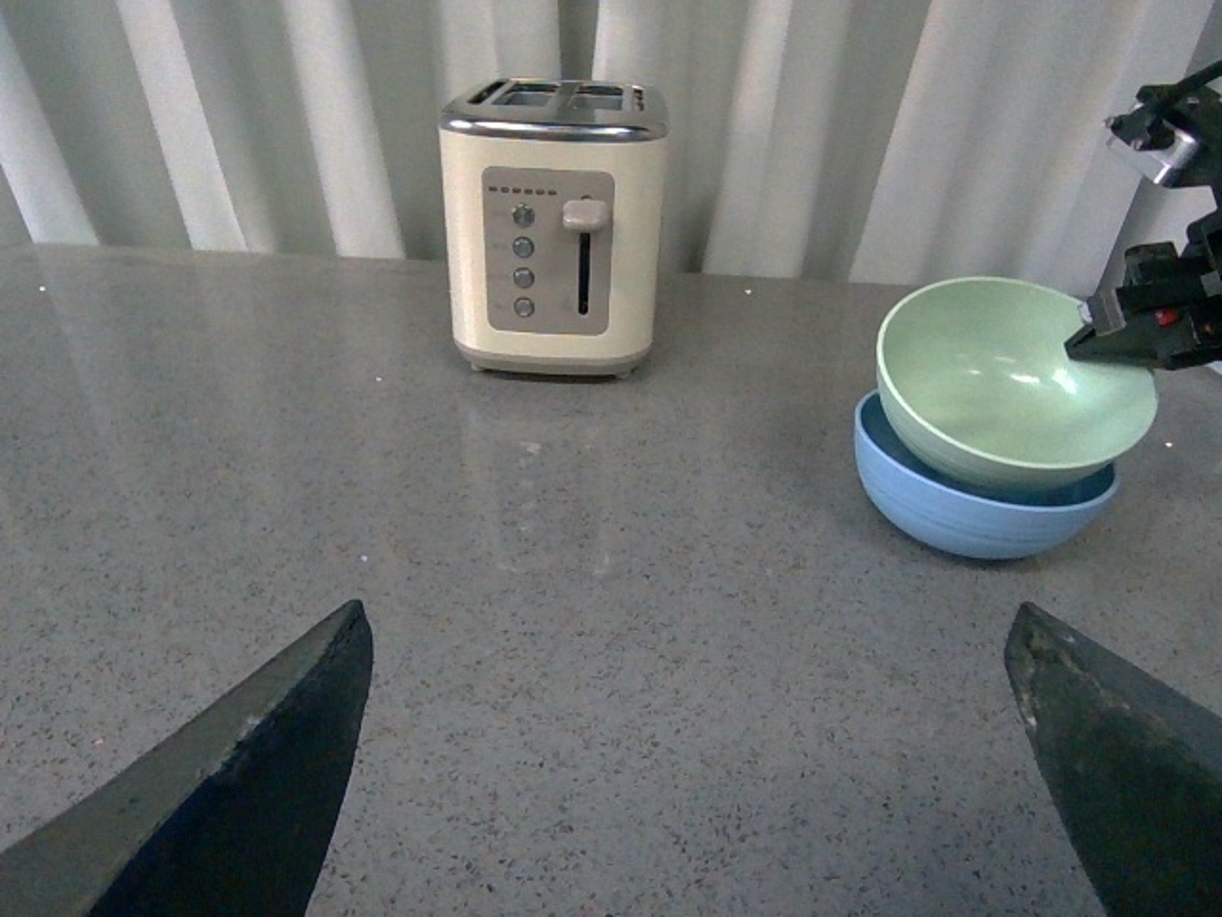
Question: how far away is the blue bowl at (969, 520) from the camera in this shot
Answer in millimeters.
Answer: It's 364 millimeters away.

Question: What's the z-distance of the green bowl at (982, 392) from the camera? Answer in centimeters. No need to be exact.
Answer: I'd estimate 45 centimeters.

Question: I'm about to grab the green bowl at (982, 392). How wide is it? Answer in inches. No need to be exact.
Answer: Roughly 5 inches.

